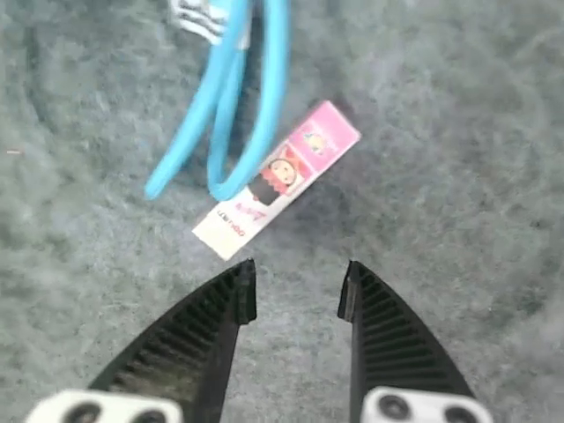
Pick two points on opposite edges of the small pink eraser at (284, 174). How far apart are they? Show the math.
True size: about 6.0 cm
Edges: (209, 247), (344, 117)
Size in pixels = sqrt((344 - 209)^2 + (247 - 117)^2) = 187 px
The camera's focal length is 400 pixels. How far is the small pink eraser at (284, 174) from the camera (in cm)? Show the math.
Depth = focal length * true size / size in pixels = 400 * 6.0 / 187 = 12.8 cm
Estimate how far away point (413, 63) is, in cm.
13.1
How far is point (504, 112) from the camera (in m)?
0.14
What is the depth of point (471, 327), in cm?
15.2
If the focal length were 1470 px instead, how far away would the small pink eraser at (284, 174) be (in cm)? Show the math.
Depth = focal length * true size / size in pixels = 1470 * 6.0 / 187 = 47.2 cm
